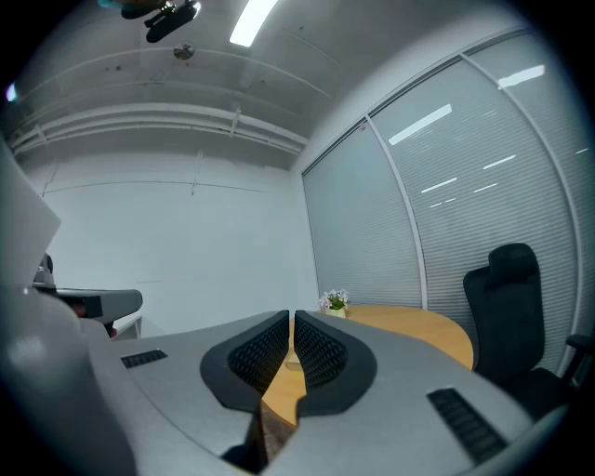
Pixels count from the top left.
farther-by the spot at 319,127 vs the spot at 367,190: 0.42 m
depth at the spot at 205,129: 1.14 m
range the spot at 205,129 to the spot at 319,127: 1.34 m
